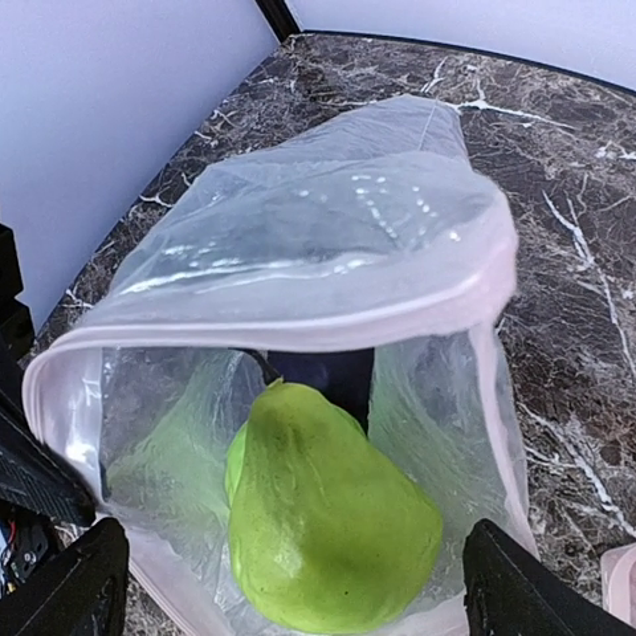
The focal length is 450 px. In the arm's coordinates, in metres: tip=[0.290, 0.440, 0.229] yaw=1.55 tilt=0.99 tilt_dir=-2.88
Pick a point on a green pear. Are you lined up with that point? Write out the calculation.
Green pear: at (335, 537)
Going straight down, the gripper lands at: (312, 548)
Error right in the image ≈ 0.005 m
Error up in the image ≈ 0.003 m
Image right, in the arm's axes = (cos(yaw), sin(yaw)) = (cos(1.55), sin(1.55)) = (0.021, 1.000)
Image up, in the arm's axes = (-sin(yaw), cos(yaw)) = (-1.000, 0.021)
Move = error right × image right + error up × image up = 0.005 × (0.021, 1.000) + 0.003 × (-1.000, 0.021) = (-0.003, 0.005) m
Target = tip + move = (0.290, 0.440) + (-0.003, 0.005) = (0.287, 0.445) m
Distance to move = √((-0.003)² + 0.005²) = 0.006 m
Lined up (within 0.02 m)? 0.006 < 0.02, so yes
